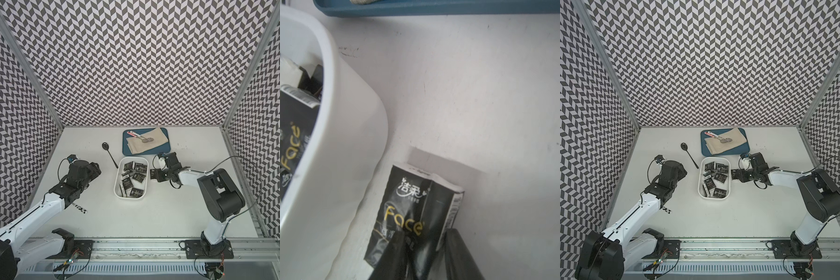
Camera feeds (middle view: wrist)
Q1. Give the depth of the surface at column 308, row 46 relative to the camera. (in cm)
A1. 10.1 cm.

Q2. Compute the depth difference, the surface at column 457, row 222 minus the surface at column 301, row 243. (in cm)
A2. 2.5 cm.

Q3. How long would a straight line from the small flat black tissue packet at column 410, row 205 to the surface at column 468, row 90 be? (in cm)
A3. 8.0 cm.

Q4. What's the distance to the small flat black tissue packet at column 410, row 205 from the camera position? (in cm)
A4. 8.4 cm.

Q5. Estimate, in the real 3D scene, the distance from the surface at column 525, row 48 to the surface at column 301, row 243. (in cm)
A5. 16.5 cm.

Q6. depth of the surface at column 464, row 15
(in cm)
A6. 12.0 cm.

